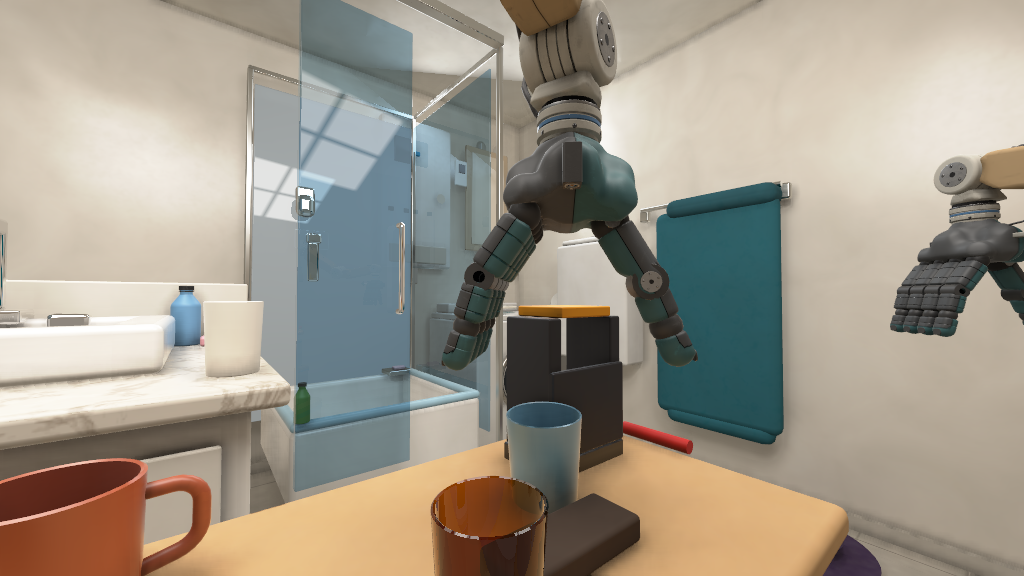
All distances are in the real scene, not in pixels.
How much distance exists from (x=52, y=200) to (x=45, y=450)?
2.058 metres

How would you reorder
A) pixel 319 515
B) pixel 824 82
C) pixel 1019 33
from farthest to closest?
pixel 824 82 > pixel 1019 33 > pixel 319 515

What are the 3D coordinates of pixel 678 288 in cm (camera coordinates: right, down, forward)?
(93.0, 0.3, 216.0)

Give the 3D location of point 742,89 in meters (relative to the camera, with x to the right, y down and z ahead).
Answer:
(1.237, -1.065, 2.076)

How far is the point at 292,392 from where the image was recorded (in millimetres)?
2186

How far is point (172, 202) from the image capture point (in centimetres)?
203.0

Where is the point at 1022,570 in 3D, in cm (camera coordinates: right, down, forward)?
(177.5, 98.2, 134.5)

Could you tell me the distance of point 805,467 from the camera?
1.836 m

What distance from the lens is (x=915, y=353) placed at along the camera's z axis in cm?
156.0

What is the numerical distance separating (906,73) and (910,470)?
1622 mm

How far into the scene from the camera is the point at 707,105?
2.219m

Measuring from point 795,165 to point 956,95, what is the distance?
21.05 inches

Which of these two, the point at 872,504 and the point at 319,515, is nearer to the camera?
the point at 319,515

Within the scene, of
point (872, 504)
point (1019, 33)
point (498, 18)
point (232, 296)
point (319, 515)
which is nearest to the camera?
point (319, 515)

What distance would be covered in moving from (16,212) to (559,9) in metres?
2.622

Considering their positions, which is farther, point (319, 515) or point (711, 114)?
point (711, 114)

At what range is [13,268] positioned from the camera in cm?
169.6

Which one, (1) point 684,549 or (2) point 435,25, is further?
(2) point 435,25

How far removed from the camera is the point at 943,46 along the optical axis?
59.58 inches

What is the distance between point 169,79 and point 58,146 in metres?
0.585

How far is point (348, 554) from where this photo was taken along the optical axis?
0.307m

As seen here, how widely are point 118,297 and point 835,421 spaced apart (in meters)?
2.698

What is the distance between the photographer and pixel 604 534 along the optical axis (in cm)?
29.8
